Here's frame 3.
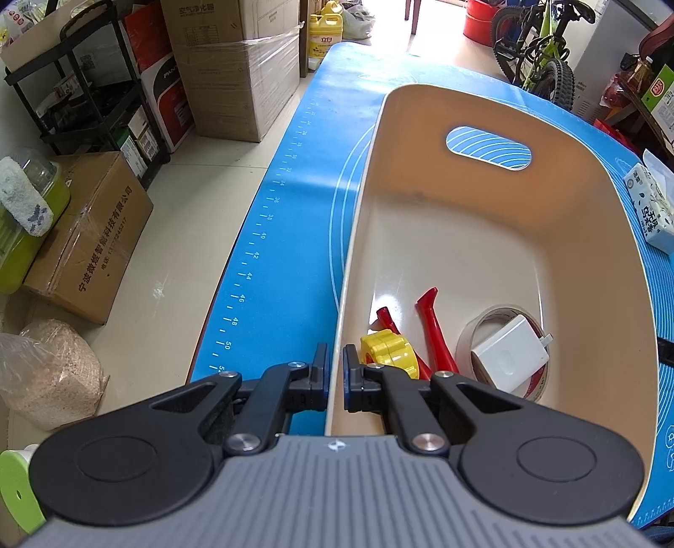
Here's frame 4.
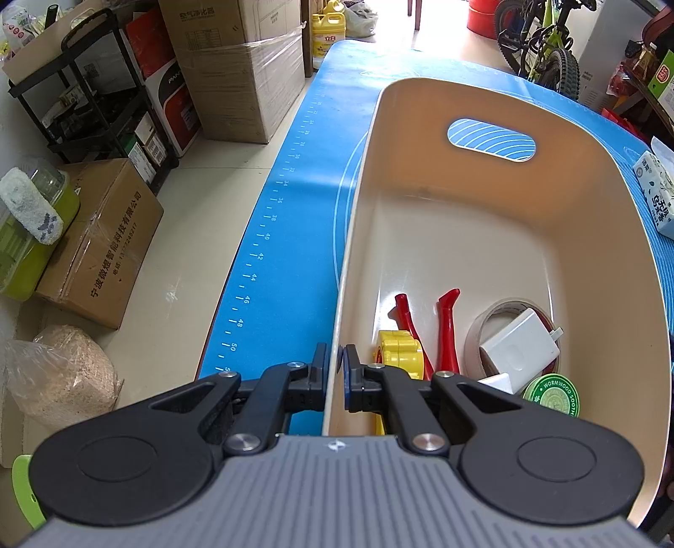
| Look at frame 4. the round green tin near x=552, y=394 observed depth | 16.6 centimeters |
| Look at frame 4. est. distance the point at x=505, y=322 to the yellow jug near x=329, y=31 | 132.7 centimeters |
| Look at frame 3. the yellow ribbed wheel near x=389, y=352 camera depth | 18.5 centimeters |
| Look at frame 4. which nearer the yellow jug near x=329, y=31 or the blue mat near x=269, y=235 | the blue mat |
